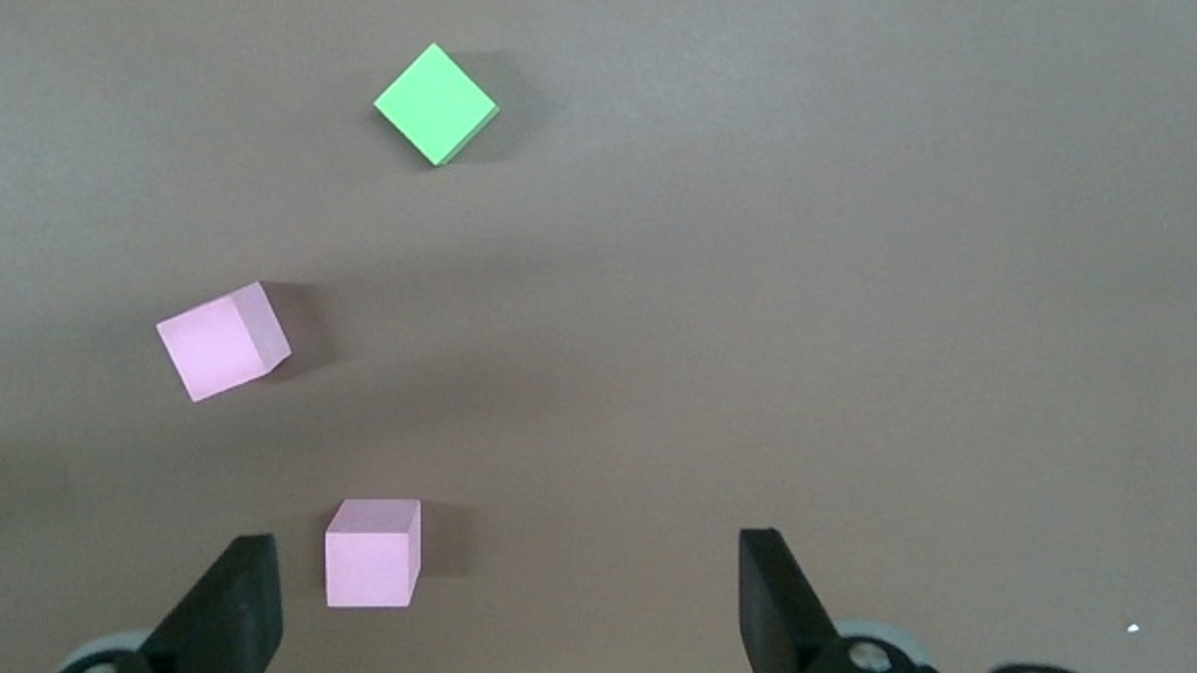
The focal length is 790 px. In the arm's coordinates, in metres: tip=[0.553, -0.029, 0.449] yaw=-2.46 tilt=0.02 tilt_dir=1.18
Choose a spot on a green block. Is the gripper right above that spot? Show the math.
Green block: at (433, 104)
Where the gripper would land: (552, 261)
Gap right in the image ≈ -0.080 m
Gap up in the image ≈ 0.119 m
Image right, in the arm's axes = (cos(yaw), sin(yaw)) = (cos(-2.46), sin(-2.46)) = (-0.777, -0.630)
Image up, in the arm's axes = (-sin(yaw), cos(yaw)) = (0.630, -0.777)
Move = gap right × image right + gap up × image up = -0.080 × (-0.777, -0.630) + 0.119 × (0.630, -0.777) = (0.137, -0.042) m
Target = tip + move = (0.553, -0.029) + (0.137, -0.042) = (0.690, -0.071) m
Distance to move = √(0.137² + (-0.042)²) = 0.143 m
Lined up (within 0.02 m)? 0.143 ≥ 0.02, so no
